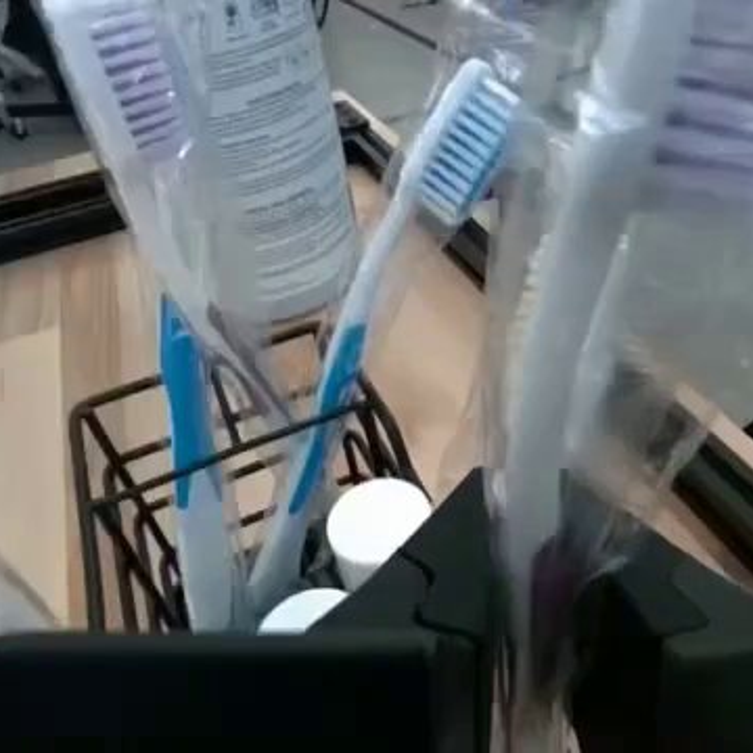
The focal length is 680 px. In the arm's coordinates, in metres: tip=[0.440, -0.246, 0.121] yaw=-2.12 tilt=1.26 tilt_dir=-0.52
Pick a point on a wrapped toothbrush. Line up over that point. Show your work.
Wrapped toothbrush: at (565, 314)
Spot straight below the gripper: below the image
Offset right in the image ≈ 0.005 m
Offset up in the image ≈ -0.017 m (as if seen from straight overhead; perspective puts the point's pixel above the landing spot)
Image right, in the arm's axes = (cos(yaw), sin(yaw)) = (cos(-2.12), sin(-2.12)) = (-0.522, -0.853)
Image up, in the arm's axes = (-sin(yaw), cos(yaw)) = (0.853, -0.522)
Move = offset right × image right + offset up × image up = 0.005 × (-0.522, -0.853) + (-0.017) × (0.853, -0.522) = (-0.017, 0.005) m
Target = tip + move = (0.440, -0.246) + (-0.017, 0.005) = (0.423, -0.241) m
Length of the move = √((-0.017)² + 0.005²) = 0.018 m
Lined up to begin with (within 0.02 m)? 0.018 < 0.02, so yes
